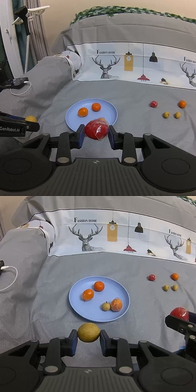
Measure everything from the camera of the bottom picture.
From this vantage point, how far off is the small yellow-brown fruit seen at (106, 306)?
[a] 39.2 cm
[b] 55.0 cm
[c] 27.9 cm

[a]

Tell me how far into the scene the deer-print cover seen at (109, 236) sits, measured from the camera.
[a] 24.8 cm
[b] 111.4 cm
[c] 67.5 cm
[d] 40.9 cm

[c]

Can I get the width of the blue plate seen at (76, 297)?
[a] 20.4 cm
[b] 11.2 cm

[a]

